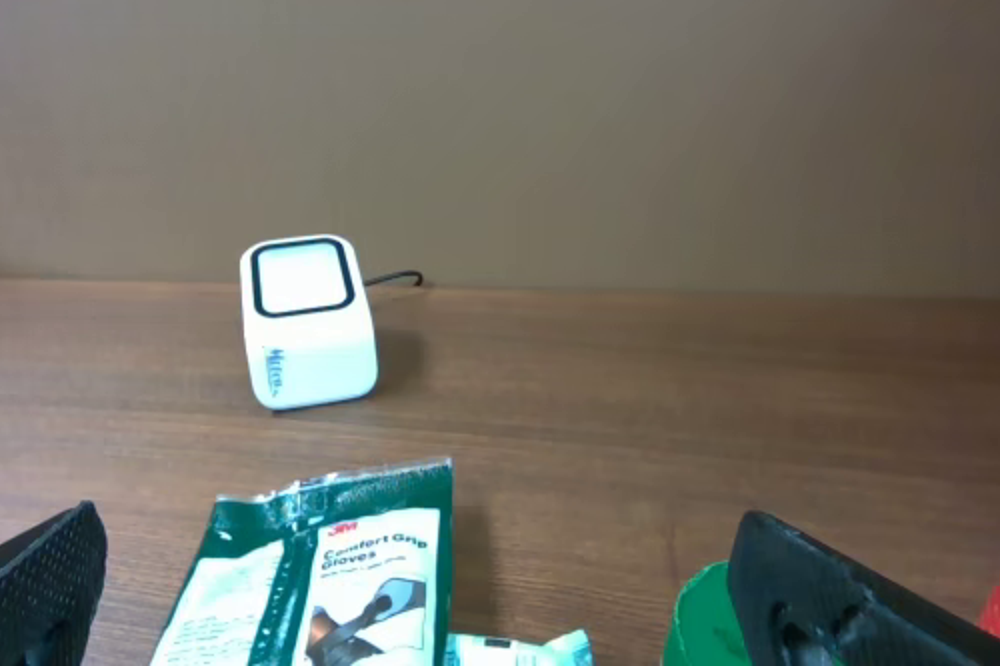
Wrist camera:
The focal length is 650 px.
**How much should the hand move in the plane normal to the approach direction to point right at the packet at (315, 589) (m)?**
0.046 left, 0.163 down

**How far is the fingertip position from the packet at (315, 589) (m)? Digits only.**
0.218

